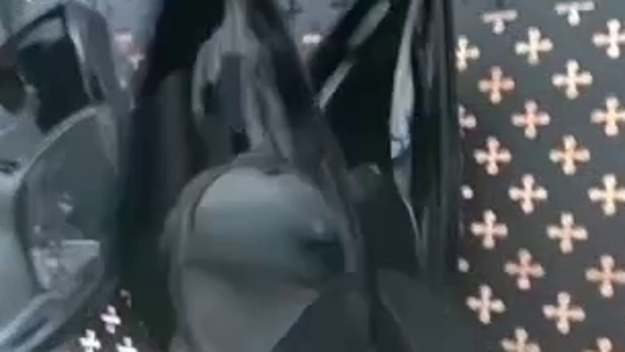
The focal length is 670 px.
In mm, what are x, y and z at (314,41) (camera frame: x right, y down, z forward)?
(0, -35, 175)

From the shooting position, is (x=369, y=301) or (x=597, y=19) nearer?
(x=369, y=301)

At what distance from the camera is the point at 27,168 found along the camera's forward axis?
7.23 inches

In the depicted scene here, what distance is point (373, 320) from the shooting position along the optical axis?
0.10 meters

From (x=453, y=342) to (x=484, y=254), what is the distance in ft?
0.22

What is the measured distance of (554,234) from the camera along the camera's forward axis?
0.450ft

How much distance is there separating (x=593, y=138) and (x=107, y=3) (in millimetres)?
159

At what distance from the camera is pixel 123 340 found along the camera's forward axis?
0.640 ft

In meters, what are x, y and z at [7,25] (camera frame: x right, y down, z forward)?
(-0.199, -0.098, 0.433)

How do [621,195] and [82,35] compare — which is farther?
[82,35]

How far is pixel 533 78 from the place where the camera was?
0.14 m

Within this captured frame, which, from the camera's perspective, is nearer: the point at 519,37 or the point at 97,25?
the point at 519,37

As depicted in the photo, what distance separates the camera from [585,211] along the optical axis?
13.5 centimetres

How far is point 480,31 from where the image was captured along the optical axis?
5.97 inches

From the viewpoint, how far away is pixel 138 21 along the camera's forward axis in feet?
0.69

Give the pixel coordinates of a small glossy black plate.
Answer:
[242, 256]

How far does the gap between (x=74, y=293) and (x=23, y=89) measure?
0.06 m
